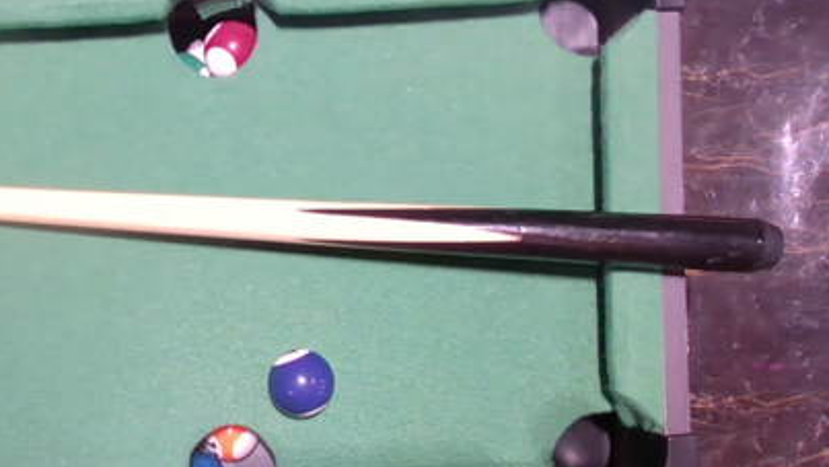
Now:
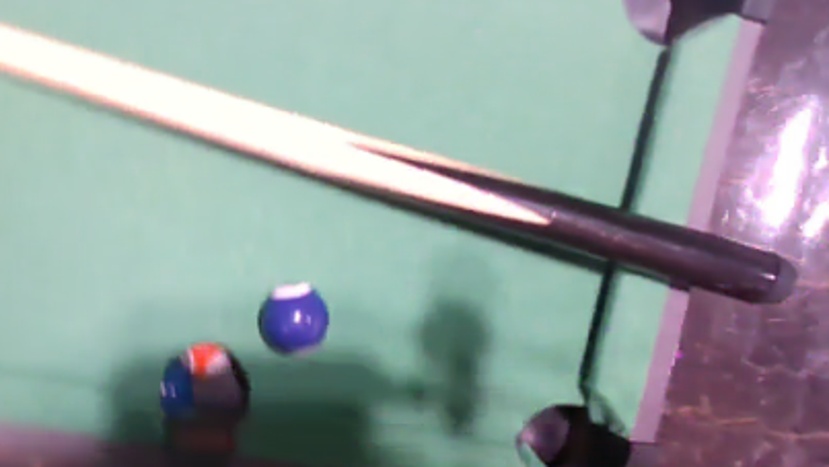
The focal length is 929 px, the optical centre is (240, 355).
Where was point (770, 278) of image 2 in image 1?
[757, 243]
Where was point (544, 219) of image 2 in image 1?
[514, 236]
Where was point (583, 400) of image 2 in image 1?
[609, 405]
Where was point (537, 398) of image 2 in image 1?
[564, 412]
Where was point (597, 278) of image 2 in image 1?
[591, 284]
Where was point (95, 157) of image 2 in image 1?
[86, 274]
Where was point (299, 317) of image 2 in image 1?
[304, 380]
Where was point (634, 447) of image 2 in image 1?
[670, 440]
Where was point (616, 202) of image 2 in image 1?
[588, 206]
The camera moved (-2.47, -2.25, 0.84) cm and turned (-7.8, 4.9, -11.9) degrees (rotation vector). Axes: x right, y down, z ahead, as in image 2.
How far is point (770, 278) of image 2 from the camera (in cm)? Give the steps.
In image 1: (757, 243)
Lens distortion: small
Corrected for the turn = (757, 243) rotated by (7.8, -4.9, 11.9) degrees = (690, 220)
Disparity in x = 690 - 770 = -80 px
Pixels from centre = 690 - 240 = 450 px
Depth = (focal length * move right - pixels from centre * move ahead) / disparity = (929 * (-2.47) - 450 * 0.84) / (-80) = (-2294.63 - 378) / (-80) = -2672.63 / (-80) = 33.4 cm
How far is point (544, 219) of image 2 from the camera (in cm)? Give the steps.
In image 1: (514, 236)
Lens distortion: small
Corrected for the turn = (514, 236) rotated by (7.8, -4.9, 11.9) degrees = (467, 161)
Disparity in x = 467 - 544 = -77 px
Pixels from centre = 467 - 240 = 227 px
Depth = (focal length * move right - pixels from centre * move ahead) / disparity = (929 * (-2.47) - 227 * 0.84) / (-77) = (-2294.63 - 190.68) / (-77) = -2485.31 / (-77) = 32.3 cm
